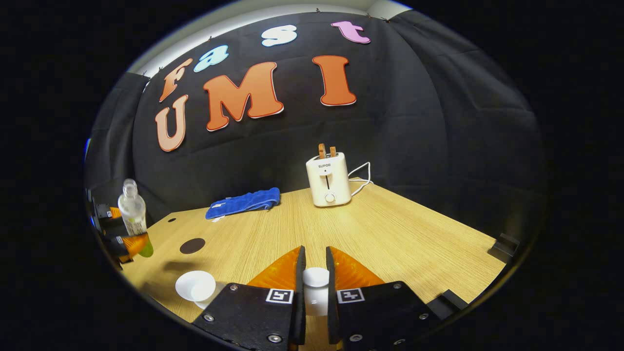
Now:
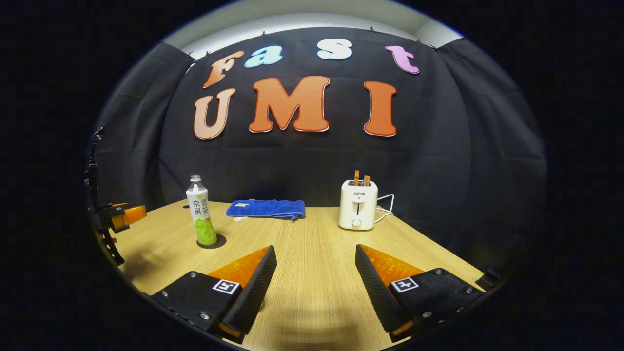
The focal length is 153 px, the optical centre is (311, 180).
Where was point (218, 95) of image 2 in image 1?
[174, 105]
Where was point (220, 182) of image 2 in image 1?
[194, 187]
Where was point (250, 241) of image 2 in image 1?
[226, 238]
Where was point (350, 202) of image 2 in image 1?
[317, 177]
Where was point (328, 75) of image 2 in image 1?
[274, 60]
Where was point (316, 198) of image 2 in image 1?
[292, 182]
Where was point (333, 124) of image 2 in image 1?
[288, 104]
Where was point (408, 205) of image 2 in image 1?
[387, 170]
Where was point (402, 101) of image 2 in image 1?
[357, 69]
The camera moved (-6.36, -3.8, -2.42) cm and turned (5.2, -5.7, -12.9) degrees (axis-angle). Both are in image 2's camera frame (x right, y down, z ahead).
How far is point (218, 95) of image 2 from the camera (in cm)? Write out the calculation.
In image 1: (174, 105)
Lens distortion: too large to triangulate
Depth by eye ≈ 61.9 cm
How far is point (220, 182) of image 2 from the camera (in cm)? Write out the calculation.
In image 1: (194, 187)
Lens distortion: too large to triangulate
Depth by eye ≈ 73.6 cm
